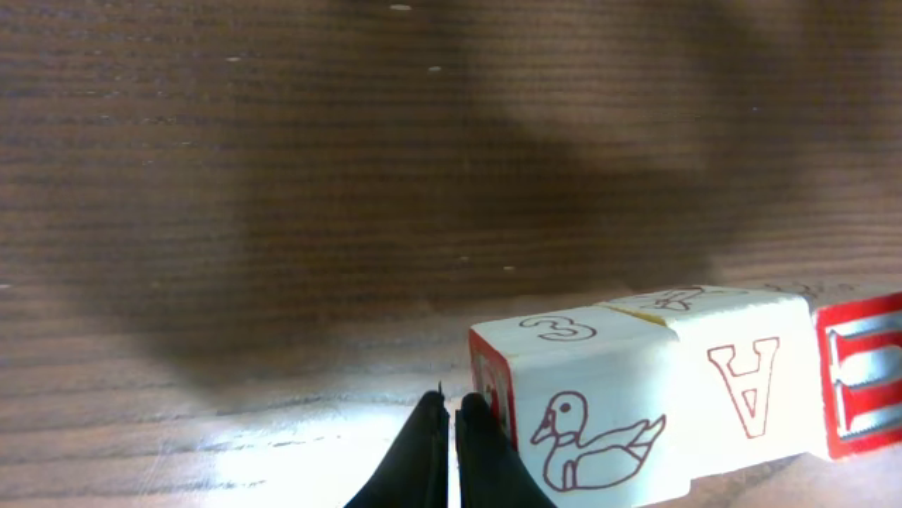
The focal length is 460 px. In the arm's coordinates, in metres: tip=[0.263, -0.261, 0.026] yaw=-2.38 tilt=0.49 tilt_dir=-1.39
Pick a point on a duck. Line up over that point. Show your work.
Duck: pixel (581, 414)
Spot straight below the gripper: (417, 367)
Error right in the image: about 0.018 m
Error up in the image: about 0.007 m, ignoring height (the point only appears below the landing spot because of the viewpoint)
Image right, in the arm's axes = (cos(yaw), sin(yaw)) = (cos(-2.38), sin(-2.38)) = (-0.724, -0.690)
Image up, in the arm's axes = (-sin(yaw), cos(yaw)) = (0.690, -0.724)
Move = error right * image right + error up * image up = 0.018 * (-0.724, -0.690) + 0.007 * (0.690, -0.724) = (-0.008, -0.017) m
Target = tip + move = (0.263, -0.261) + (-0.008, -0.017) = (0.255, -0.278) m
Distance to move = sqrt((-0.008)^2 + (-0.017)^2) = 0.019 m
Lined up already (within 0.02 m)? 0.019 < 0.02, so yes
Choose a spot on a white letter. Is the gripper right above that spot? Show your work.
White letter: pixel (861, 370)
Spot straight below the gripper: (417, 367)
Error right in the image: about 0.080 m
Error up in the image: about 0.010 m
Image right, in the arm's axes = (cos(yaw), sin(yaw)) = (cos(-2.38), sin(-2.38)) = (-0.724, -0.690)
Image up, in the arm's axes = (-sin(yaw), cos(yaw)) = (0.690, -0.724)
Move = error right * image right + error up * image up = 0.080 * (-0.724, -0.690) + 0.010 * (0.690, -0.724) = (-0.051, -0.062) m
Target = tip + move = (0.263, -0.261) + (-0.051, -0.062) = (0.212, -0.323) m
Distance to move = sqrt((-0.051)^2 + (-0.062)^2) = 0.080 m
Lined up (within 0.02 m)? 0.080 >= 0.02, so no
